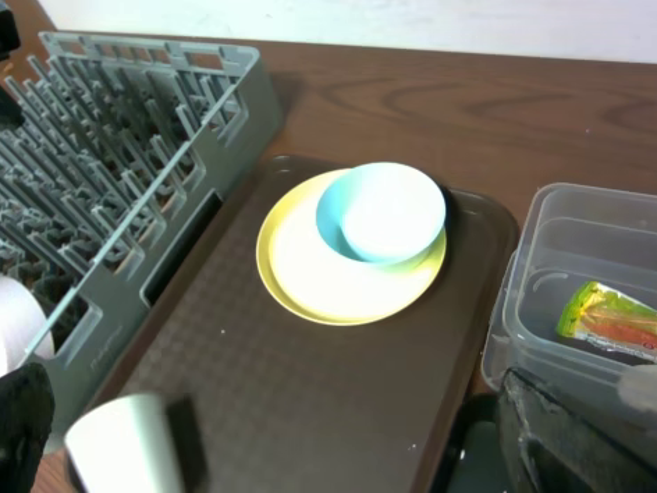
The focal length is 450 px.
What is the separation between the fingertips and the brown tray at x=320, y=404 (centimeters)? about 31 centimetres
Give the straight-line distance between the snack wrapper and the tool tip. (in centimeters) about 35 centimetres
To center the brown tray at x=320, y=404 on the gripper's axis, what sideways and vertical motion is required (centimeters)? right by 4 centimetres; down by 21 centimetres
